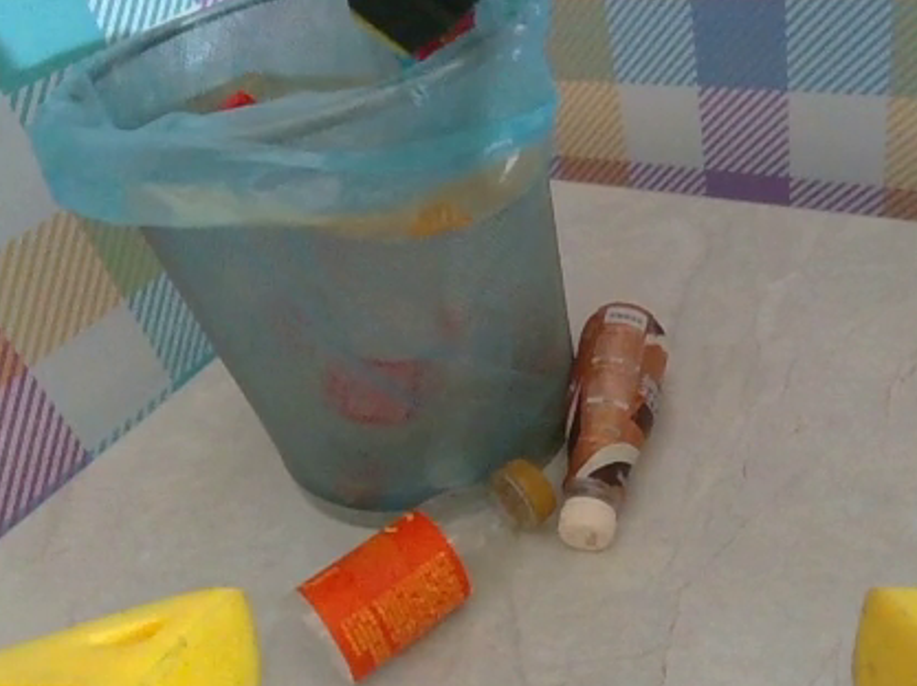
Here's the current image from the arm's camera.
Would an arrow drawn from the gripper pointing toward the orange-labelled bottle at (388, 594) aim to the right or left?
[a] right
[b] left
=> [b] left
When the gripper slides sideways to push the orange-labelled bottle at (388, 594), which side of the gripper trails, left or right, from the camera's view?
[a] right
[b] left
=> [a] right
